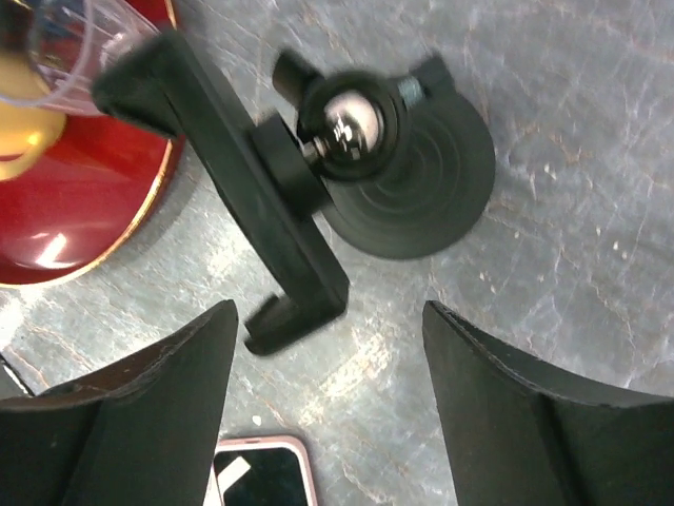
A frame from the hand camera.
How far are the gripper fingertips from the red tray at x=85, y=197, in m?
0.263
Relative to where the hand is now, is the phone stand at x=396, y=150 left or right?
right
